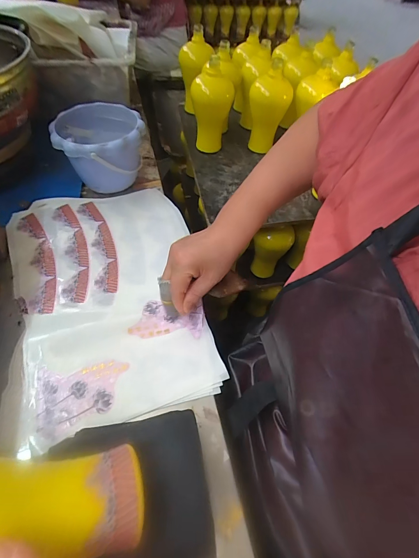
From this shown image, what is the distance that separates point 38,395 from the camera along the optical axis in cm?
35.6

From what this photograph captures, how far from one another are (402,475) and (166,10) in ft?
8.198

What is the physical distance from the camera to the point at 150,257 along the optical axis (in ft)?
1.630

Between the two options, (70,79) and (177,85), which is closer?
(70,79)

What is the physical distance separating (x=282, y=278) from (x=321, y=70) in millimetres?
545

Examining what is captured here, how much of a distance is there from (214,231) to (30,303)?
0.285m

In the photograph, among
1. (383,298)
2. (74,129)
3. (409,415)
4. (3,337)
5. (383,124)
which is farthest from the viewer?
(74,129)

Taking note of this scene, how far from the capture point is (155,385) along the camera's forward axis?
14.48 inches

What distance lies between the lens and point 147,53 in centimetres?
193.7

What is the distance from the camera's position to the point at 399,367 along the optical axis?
0.183 meters

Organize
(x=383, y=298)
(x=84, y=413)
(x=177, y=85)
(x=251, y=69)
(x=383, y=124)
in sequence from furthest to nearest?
1. (x=177, y=85)
2. (x=251, y=69)
3. (x=84, y=413)
4. (x=383, y=124)
5. (x=383, y=298)

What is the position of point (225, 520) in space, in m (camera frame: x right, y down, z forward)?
(0.016, 0.242, 0.299)

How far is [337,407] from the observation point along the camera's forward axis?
0.214 metres

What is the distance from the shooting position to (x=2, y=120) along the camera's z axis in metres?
0.450

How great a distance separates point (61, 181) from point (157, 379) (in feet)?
1.699

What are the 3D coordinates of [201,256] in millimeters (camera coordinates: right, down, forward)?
(-10, -27, 361)

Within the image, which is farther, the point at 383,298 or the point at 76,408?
the point at 76,408

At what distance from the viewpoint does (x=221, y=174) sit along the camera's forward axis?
0.784 metres

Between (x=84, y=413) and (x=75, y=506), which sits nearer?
(x=75, y=506)

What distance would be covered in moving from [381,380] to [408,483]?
0.180 ft

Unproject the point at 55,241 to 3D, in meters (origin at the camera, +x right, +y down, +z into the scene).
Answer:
(-0.256, -0.063, 0.495)

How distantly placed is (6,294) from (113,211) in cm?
21.8

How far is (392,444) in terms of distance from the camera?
177 millimetres
